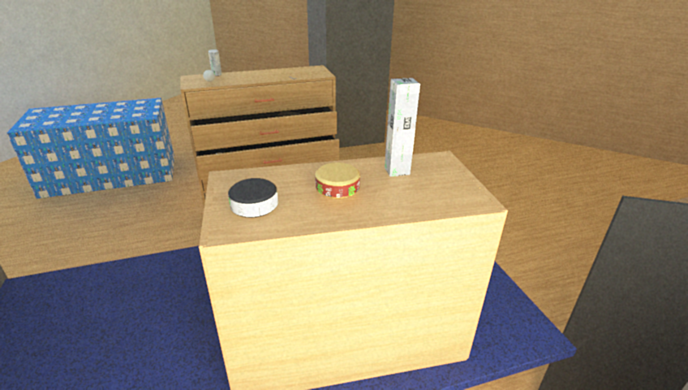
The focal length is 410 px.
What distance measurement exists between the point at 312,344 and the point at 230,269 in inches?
10.02

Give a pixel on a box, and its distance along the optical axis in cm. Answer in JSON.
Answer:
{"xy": [401, 126], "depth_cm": 78.7}

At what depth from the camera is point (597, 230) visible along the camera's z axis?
7.931 ft

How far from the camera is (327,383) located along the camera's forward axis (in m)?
0.894

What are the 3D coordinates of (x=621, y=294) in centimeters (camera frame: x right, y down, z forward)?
(77.5, 27.8, 115.8)

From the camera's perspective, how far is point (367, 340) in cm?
84.7

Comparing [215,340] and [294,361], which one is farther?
[215,340]

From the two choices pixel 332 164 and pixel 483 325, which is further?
pixel 483 325

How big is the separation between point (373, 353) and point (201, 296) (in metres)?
0.510

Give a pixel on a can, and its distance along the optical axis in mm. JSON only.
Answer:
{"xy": [337, 180], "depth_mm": 756}

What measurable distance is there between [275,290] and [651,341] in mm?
1169

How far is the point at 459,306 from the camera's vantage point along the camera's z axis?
2.791 ft

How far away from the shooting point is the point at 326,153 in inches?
93.86

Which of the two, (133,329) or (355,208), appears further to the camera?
(133,329)

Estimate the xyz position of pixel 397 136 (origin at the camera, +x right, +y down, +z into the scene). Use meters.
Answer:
(0.104, -0.112, 0.797)

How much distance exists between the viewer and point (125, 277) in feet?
3.849

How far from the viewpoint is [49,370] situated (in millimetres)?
921

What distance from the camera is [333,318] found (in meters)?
0.790

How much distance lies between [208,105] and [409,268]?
174.0 cm
